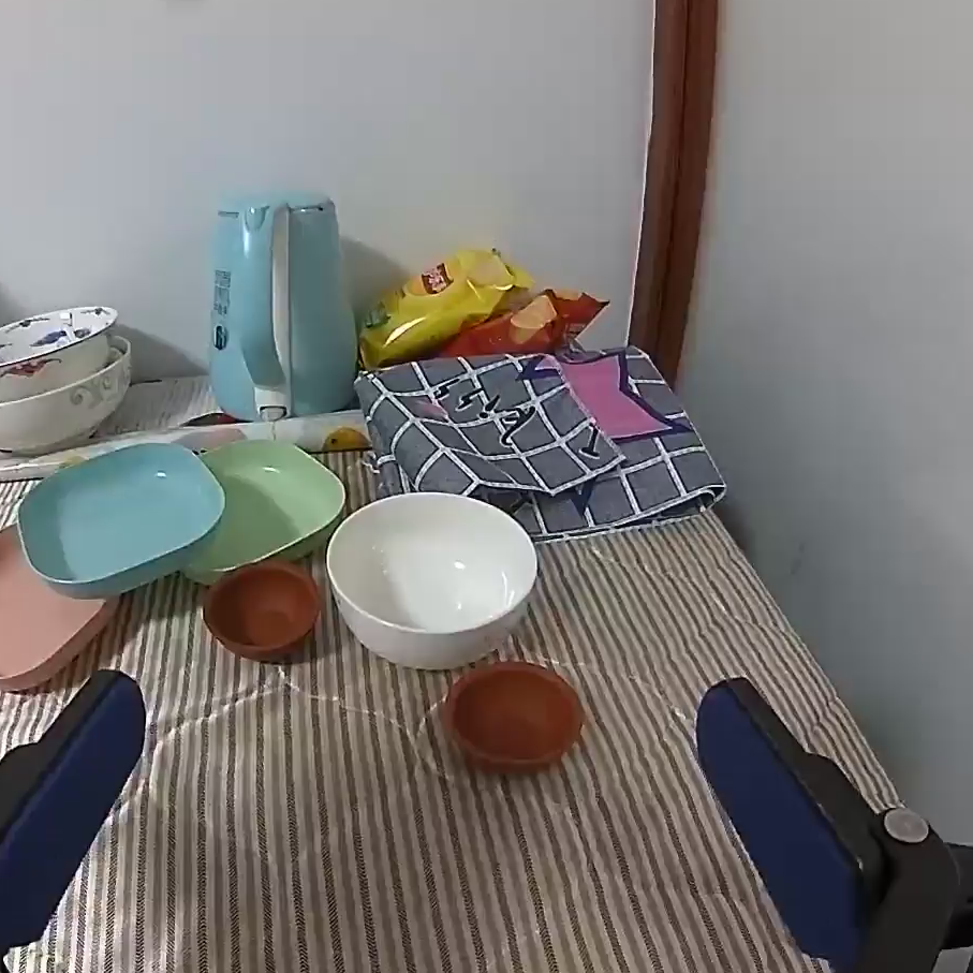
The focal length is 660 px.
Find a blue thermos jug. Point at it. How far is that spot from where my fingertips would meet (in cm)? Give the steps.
Where the fingertips would meet: at (426, 673), depth ≈ 12.9 cm
Blue thermos jug: at (254, 324), depth ≈ 49.3 cm
Ahead = object depth − fingertip depth = 49.3 − 12.9 = 36.4 cm
Right of the fingertips ≈ -13.0 cm
Down from the fingertips ≈ -16.7 cm
Straight-line distance = √(ahead² + right² + down²) = √(36.4² + (-13.0)² + (-16.7)²) = 42.1 cm
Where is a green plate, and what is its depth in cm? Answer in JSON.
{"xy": [284, 499], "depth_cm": 51.9}
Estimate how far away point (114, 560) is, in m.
0.407
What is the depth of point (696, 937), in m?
0.246
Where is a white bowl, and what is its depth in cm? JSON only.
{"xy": [433, 576], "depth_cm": 42.4}
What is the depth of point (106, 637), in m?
0.397
